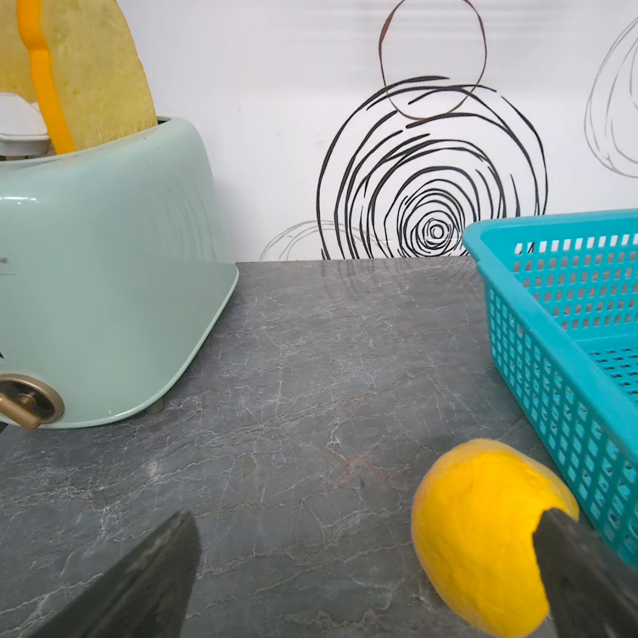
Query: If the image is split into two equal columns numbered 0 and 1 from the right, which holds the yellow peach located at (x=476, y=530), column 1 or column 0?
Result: column 0
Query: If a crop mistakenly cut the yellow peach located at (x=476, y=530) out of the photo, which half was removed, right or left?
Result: right
